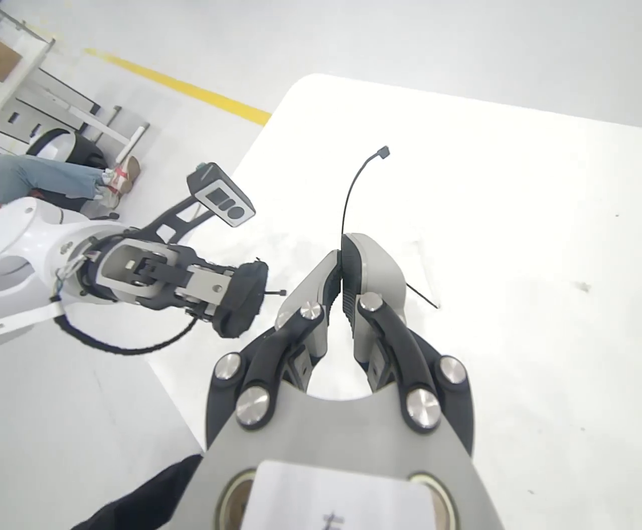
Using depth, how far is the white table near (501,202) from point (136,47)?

421.4 centimeters

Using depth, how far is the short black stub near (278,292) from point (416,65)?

145.5 centimeters

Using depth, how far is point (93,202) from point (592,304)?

287.3 centimeters

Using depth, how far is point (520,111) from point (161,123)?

261.8 centimeters

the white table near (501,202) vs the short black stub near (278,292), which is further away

the short black stub

